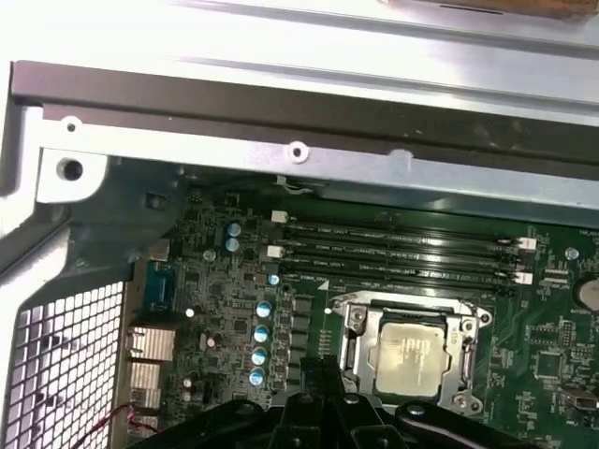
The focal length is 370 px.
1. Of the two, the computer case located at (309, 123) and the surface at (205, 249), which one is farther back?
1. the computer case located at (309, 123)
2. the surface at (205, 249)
2.
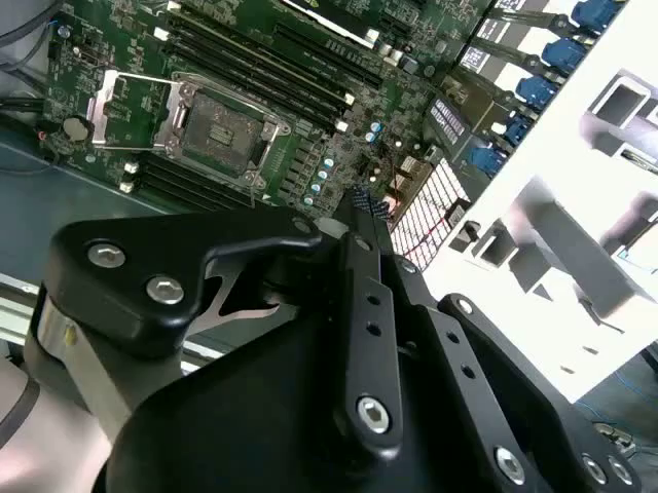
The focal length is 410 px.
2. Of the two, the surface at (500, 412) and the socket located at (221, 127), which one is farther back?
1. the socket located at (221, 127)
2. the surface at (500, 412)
1.
